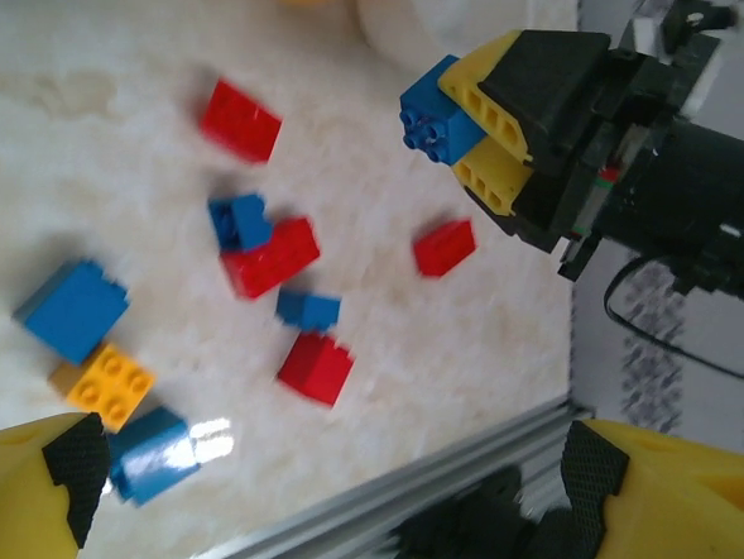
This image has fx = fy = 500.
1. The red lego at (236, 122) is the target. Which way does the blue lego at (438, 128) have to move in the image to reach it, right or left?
Left
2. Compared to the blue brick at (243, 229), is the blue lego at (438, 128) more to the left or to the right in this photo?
Right
